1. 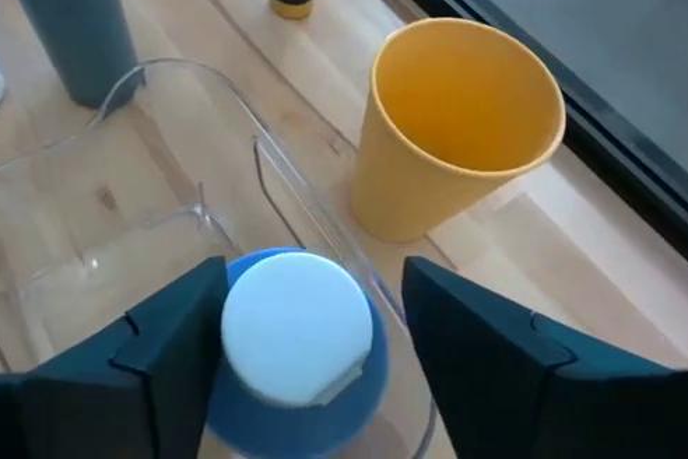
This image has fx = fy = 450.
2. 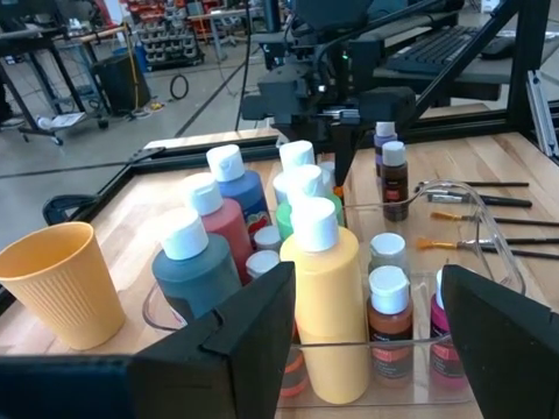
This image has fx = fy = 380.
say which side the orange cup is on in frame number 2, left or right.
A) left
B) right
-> A
